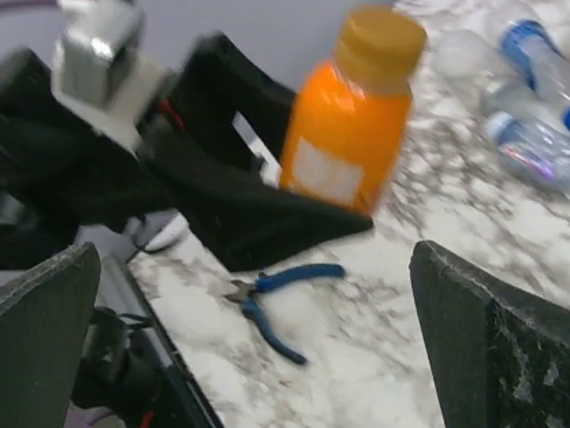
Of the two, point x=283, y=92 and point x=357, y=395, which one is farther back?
point x=357, y=395
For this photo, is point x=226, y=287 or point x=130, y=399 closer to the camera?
point x=130, y=399
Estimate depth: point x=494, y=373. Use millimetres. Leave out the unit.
96
